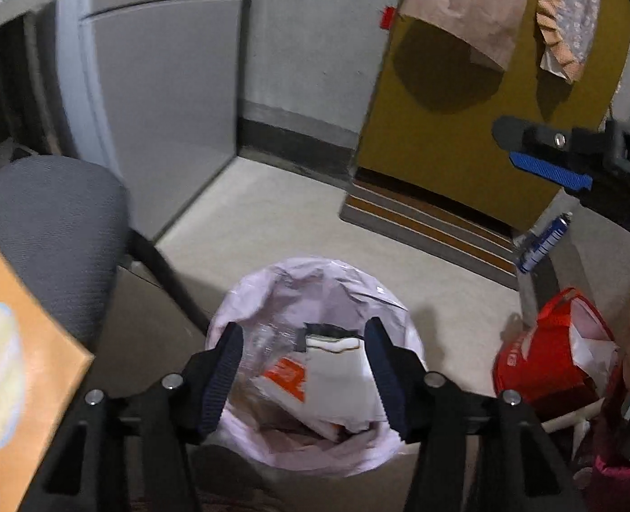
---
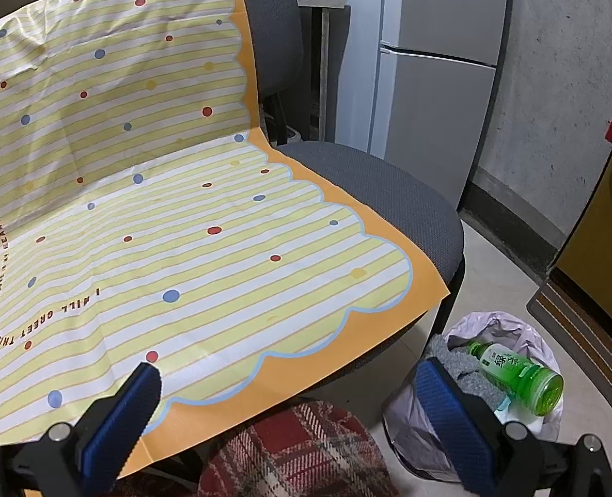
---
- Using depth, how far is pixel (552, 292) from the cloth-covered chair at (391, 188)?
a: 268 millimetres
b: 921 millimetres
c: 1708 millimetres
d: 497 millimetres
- b
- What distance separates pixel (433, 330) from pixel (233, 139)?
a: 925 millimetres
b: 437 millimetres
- b
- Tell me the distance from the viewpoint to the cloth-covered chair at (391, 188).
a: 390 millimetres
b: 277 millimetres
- a
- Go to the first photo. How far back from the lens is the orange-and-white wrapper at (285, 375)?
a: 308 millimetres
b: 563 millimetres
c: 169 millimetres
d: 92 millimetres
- a
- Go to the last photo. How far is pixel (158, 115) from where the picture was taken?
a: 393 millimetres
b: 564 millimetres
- a
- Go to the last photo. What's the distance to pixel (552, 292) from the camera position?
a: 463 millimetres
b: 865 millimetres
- b
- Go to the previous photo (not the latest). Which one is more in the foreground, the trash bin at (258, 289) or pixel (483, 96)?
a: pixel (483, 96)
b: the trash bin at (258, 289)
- b
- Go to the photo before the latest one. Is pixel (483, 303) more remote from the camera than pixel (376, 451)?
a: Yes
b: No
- a
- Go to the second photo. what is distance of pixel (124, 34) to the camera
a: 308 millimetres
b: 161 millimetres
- a
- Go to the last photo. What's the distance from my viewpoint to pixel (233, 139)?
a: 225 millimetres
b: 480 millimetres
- b
